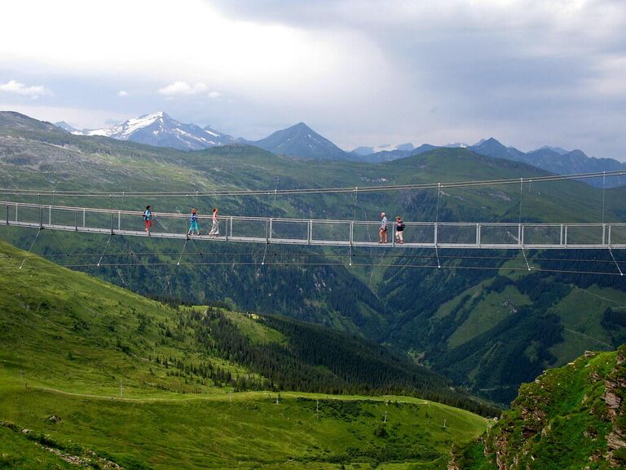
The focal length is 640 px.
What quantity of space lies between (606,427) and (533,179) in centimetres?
2929

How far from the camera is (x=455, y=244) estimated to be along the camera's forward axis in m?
51.6

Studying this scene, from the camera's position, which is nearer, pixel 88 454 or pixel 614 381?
pixel 614 381

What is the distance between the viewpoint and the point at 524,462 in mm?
45000

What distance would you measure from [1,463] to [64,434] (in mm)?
39078

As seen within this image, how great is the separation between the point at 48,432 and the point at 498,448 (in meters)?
48.1

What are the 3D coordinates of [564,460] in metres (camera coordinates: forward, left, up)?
(42.00, -16.53, -14.82)

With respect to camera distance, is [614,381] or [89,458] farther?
[89,458]

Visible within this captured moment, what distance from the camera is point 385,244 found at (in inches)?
1957

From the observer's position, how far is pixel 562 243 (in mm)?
51219

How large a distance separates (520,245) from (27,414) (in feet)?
195

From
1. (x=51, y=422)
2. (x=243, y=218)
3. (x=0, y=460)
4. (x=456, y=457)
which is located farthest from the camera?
(x=51, y=422)

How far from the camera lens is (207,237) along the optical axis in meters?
52.7

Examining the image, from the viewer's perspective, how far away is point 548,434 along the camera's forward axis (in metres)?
45.0

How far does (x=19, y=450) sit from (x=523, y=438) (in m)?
35.9

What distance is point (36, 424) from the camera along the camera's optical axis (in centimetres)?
7312

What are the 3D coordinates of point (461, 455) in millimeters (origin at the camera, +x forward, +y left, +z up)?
(59031, -13747, -20376)

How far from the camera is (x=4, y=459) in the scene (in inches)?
1464

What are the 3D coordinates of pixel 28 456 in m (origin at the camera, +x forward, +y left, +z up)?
(39.62, 17.62, -13.73)

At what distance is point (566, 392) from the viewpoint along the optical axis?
50.1 metres

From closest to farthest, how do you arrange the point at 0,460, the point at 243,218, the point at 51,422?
the point at 0,460 → the point at 243,218 → the point at 51,422

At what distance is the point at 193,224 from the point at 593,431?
33.7 meters

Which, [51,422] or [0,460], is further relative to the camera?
[51,422]
